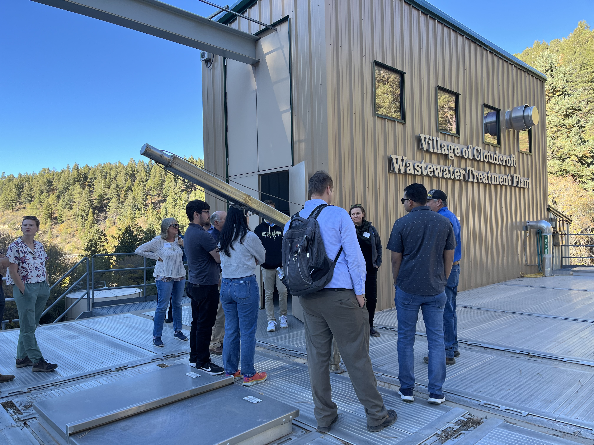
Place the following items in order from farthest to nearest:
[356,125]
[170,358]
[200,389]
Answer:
[356,125], [170,358], [200,389]

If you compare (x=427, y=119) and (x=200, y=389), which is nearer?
(x=200, y=389)

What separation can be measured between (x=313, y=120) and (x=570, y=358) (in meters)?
5.22

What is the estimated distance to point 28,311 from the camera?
464cm

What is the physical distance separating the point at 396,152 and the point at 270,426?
6726 millimetres

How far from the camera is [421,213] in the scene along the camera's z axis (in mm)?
3627

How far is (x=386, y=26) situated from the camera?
8.46m

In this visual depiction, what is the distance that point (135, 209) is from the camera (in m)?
63.7

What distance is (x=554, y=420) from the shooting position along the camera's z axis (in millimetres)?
3266

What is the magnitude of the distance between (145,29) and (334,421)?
266 inches

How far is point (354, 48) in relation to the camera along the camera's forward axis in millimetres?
7789

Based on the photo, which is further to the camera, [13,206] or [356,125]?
[13,206]

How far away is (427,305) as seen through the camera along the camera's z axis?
11.8 feet

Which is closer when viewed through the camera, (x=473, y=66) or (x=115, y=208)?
(x=473, y=66)

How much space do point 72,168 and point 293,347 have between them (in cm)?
7248

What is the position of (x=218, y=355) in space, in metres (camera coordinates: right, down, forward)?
(-0.99, 1.69, 5.20)

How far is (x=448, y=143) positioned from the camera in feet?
32.3

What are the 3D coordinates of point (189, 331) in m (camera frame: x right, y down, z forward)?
(-1.64, 1.67, 6.30)

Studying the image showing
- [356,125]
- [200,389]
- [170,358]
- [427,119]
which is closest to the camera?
[200,389]

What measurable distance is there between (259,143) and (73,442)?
6520 mm

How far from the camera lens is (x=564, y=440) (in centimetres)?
296

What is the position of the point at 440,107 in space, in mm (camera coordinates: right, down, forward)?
(3442, -2754, 9852)

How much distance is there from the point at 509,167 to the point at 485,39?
3.70 meters
